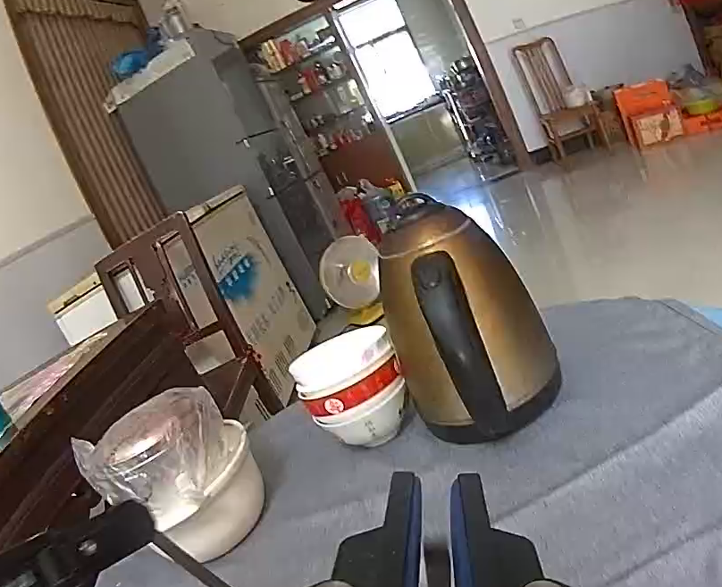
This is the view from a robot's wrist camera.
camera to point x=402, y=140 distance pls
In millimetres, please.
4699 millimetres
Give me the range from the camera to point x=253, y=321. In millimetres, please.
2220 millimetres
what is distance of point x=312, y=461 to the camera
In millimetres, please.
617 millimetres
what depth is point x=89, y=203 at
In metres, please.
2.431 metres
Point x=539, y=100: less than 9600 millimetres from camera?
yes
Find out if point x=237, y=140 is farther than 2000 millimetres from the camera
yes
